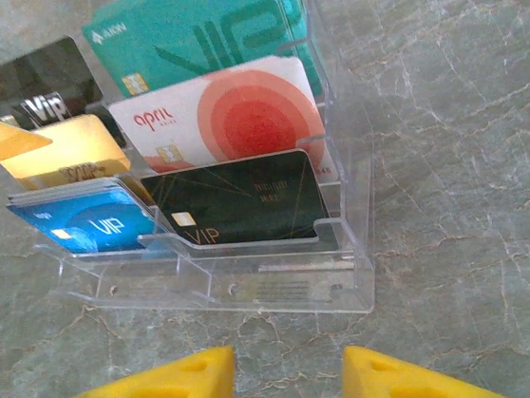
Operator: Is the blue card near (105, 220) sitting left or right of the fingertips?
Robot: Left, I think.
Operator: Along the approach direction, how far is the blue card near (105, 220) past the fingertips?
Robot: Around 111 mm forward.
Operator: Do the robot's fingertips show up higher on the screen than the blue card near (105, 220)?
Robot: No.
